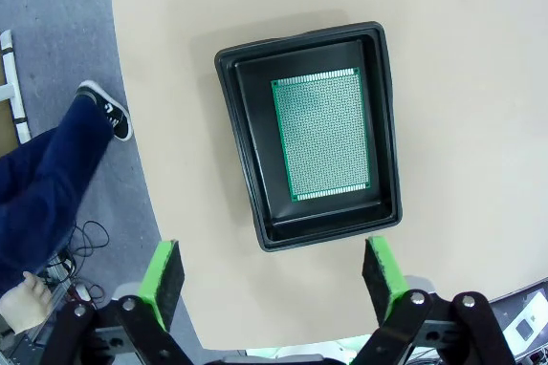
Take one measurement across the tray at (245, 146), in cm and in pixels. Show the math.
True size ~ 13.4 cm
Edges: (238, 151), (393, 122)
Apparent size = sqrt((393 - 238)**2 + (151 - 122)**2) = 158 px
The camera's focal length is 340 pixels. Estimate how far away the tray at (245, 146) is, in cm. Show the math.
Distance = focal length * true size / apparent size = 340 * 13.4 / 158 = 28.8 cm
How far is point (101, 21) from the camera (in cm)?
106.5
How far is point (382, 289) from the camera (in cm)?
11.2
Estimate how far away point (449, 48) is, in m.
0.291
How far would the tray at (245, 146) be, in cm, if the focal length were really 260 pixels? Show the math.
Distance = focal length * true size / apparent size = 260 * 13.4 / 158 = 22.1 cm
